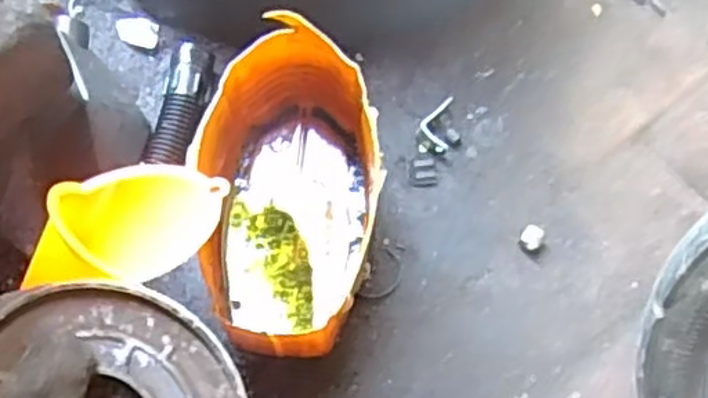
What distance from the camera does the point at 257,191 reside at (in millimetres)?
665

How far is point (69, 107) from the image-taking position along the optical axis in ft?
2.031

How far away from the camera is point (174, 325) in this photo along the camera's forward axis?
1.130ft

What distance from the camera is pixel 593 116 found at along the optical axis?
28.85 inches

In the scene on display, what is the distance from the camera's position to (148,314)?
13.53 inches

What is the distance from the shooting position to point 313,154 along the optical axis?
0.683 metres

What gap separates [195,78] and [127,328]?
14.00 inches

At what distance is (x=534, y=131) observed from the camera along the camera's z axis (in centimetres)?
72.1

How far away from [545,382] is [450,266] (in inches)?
4.43

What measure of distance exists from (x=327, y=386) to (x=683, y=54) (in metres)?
0.430

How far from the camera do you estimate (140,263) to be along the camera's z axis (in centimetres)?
48.0

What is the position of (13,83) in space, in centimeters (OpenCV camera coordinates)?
(-22.3, -7.5, 53.5)

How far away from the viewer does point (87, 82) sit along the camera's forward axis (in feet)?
2.073

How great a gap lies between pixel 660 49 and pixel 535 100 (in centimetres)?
12.7

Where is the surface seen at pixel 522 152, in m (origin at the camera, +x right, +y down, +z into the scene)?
(0.136, -0.037, 0.713)

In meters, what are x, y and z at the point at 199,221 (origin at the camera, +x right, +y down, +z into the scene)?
(-0.095, 0.014, 0.506)
